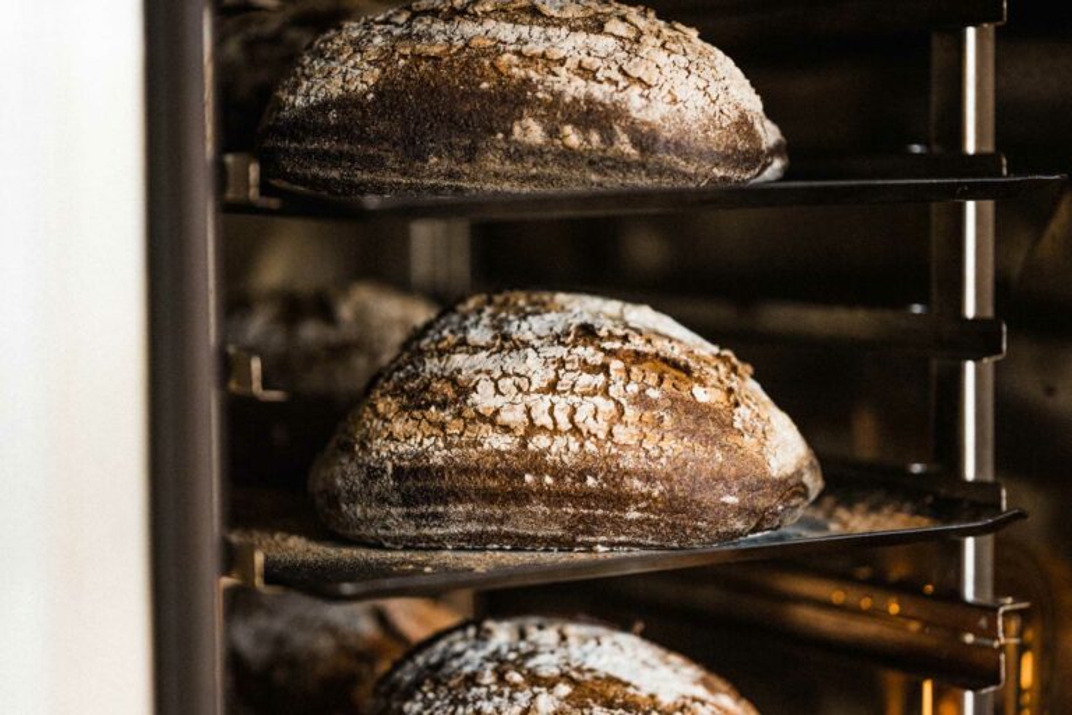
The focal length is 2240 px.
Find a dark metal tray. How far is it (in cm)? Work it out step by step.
Location: (635, 196)
Opposite edges: (231, 210), (1054, 182)
Size in the image = sqrt((1054 - 231)**2 + (210 - 182)**2) = 823 px
Physical size ~ 46.0 cm
Distance = focal length * physical size / size in the image = 2240 * 46.0 / 823 = 125.2 cm
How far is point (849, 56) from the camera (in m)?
1.639
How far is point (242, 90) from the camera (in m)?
1.593
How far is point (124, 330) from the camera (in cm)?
114.2
